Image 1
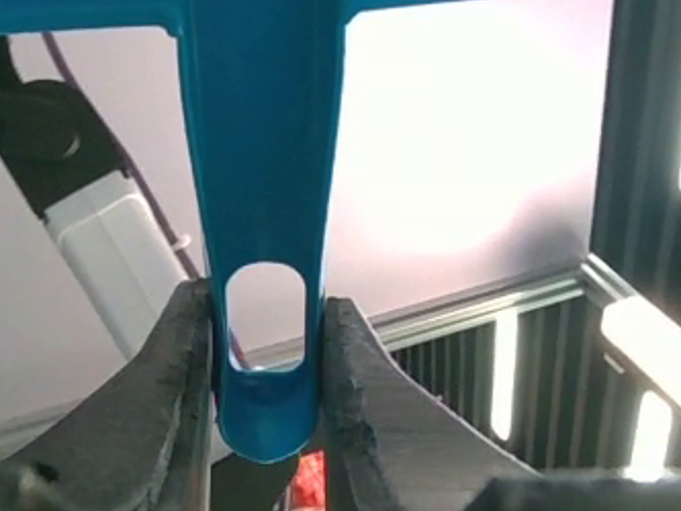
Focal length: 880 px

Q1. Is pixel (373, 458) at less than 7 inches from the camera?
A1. yes

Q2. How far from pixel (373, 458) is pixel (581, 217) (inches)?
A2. 40.4 inches

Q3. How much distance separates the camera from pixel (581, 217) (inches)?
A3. 41.9 inches

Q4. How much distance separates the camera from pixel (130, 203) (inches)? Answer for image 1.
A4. 19.1 inches

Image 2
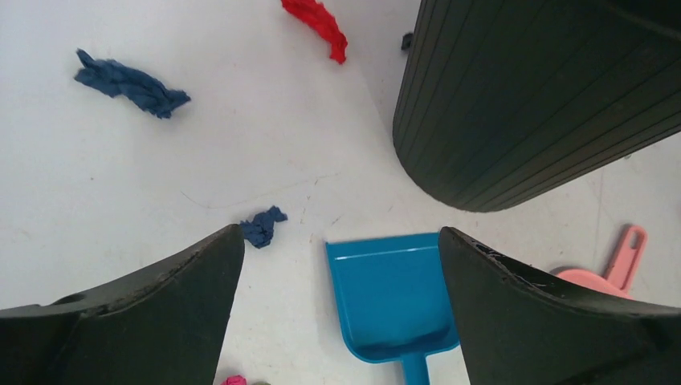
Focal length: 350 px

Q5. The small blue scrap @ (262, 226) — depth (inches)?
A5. 13.2 inches

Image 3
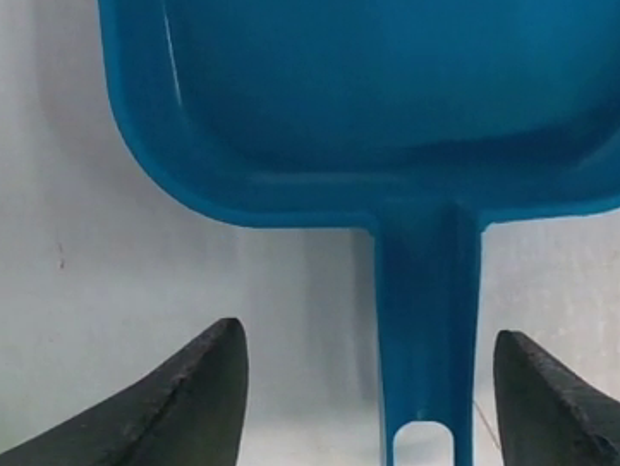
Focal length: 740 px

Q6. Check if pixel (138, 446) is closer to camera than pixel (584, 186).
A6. yes

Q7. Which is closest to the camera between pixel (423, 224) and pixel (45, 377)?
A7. pixel (423, 224)

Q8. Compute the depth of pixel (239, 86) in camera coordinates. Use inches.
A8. 6.2 inches

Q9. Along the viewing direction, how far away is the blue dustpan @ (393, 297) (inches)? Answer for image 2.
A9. 13.0 inches

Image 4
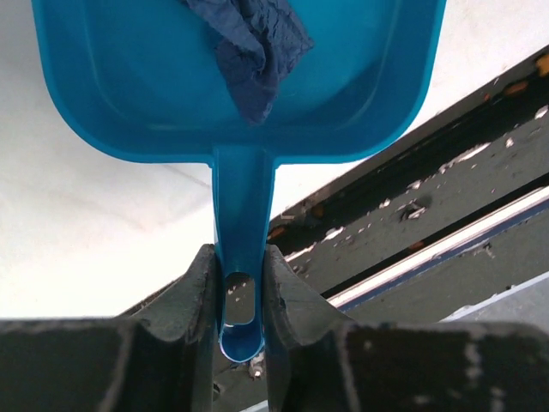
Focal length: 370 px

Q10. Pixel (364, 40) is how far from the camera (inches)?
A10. 5.2 inches

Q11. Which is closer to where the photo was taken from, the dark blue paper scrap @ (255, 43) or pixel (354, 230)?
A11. the dark blue paper scrap @ (255, 43)

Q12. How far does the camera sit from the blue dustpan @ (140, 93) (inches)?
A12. 4.9 inches

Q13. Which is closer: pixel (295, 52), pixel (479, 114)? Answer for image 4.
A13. pixel (295, 52)

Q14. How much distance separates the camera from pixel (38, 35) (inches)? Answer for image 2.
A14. 16.2 inches

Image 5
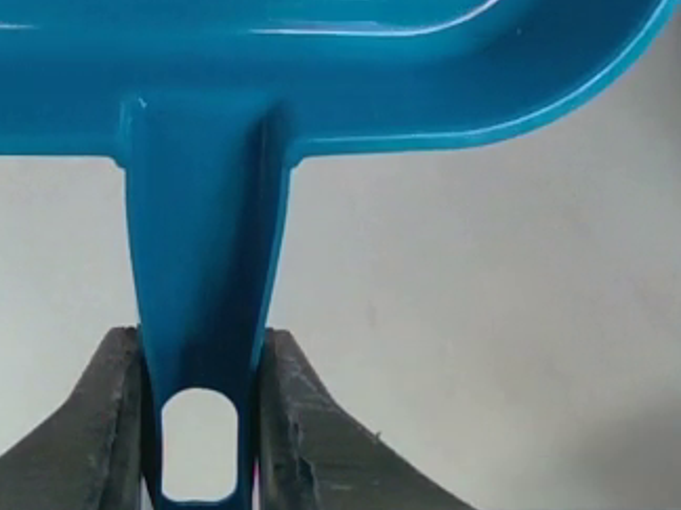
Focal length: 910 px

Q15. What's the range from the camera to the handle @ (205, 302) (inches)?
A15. 4.8 inches

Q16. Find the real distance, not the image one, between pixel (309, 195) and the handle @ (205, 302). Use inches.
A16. 14.2 inches

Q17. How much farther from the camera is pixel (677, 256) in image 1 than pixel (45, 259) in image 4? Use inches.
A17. 100.7 inches

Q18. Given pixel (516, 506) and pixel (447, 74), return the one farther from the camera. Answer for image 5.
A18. pixel (516, 506)

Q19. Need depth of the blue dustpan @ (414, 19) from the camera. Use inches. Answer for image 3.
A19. 6.1 inches

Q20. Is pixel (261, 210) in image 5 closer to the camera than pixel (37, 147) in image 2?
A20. yes

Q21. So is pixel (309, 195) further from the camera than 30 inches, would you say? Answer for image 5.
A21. no

